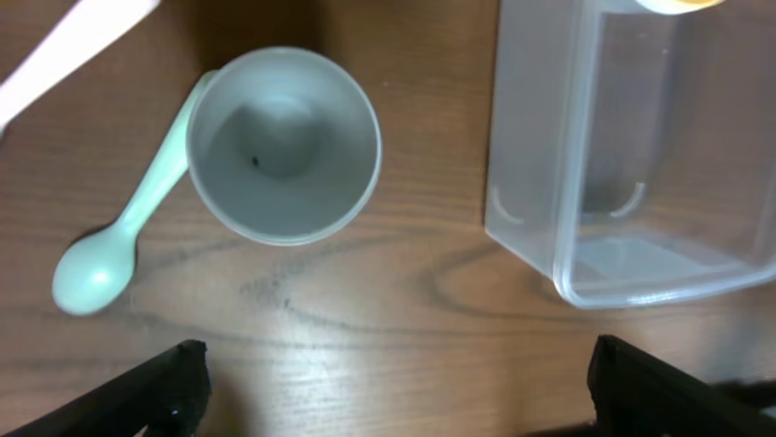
Prompt: Looking at a transparency of this image from its reverse side, is the container at (x=632, y=176) to the right or left?
Response: left

Prompt: Which direction in the picture, right or left, would the cup travel if it were pushed directly away from the gripper?
Response: left

Prompt: Which way should the gripper move sideways to back away from the cup, right or left, from the camera's view?
Response: right

